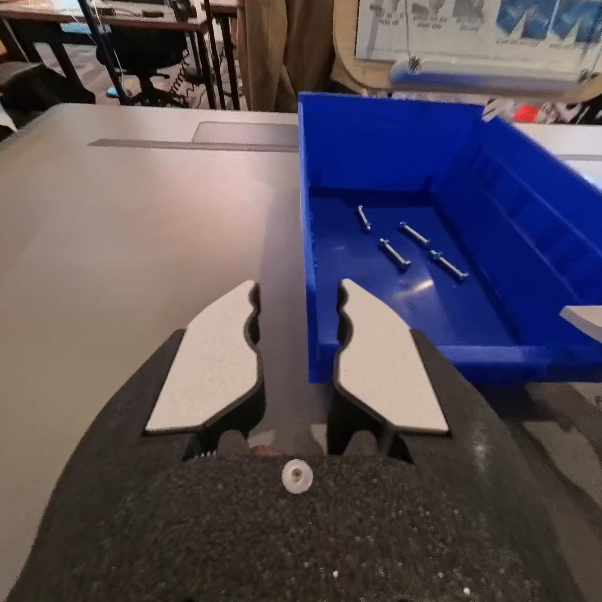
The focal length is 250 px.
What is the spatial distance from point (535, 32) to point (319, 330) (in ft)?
1.261

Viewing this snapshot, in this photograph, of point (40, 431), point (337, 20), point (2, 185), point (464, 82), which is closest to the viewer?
point (40, 431)

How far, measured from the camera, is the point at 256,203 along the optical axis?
1.058ft

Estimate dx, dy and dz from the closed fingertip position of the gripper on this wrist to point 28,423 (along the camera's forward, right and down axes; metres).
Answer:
(0.016, -0.171, 0.087)

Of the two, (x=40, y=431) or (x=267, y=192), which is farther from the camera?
(x=267, y=192)

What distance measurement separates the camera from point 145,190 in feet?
1.067

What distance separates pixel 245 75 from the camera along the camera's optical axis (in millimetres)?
1339

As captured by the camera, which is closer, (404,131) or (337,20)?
(337,20)

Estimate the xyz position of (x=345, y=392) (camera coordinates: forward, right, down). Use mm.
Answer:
(69, 12, 25)

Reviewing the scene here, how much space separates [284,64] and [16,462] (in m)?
1.719

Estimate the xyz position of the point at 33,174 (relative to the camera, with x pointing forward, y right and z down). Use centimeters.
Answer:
(33.0, -35.0, -16.6)

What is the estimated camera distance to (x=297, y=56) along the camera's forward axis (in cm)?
124.6

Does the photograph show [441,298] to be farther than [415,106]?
No

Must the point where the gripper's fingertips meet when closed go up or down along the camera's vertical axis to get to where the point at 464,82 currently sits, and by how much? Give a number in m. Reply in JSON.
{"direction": "up", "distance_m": 0.219}

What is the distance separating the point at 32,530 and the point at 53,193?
1.135 feet

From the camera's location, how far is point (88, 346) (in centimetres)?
19.3

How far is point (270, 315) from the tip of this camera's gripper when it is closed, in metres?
0.084

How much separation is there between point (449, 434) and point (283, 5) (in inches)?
66.19

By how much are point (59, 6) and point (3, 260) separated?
2.440 metres

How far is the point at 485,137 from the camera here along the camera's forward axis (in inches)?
10.68

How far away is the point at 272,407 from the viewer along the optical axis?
0.574 ft

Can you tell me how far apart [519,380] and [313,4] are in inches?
65.08

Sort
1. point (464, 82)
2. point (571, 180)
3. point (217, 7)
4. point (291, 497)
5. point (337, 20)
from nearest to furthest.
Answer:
1. point (291, 497)
2. point (571, 180)
3. point (337, 20)
4. point (464, 82)
5. point (217, 7)

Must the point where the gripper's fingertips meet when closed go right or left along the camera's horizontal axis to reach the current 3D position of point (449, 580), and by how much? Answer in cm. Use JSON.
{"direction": "right", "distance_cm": 2.3}

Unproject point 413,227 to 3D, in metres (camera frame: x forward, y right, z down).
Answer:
(0.307, 0.137, -0.090)

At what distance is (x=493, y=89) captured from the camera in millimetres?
274

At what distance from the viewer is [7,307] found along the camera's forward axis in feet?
0.688
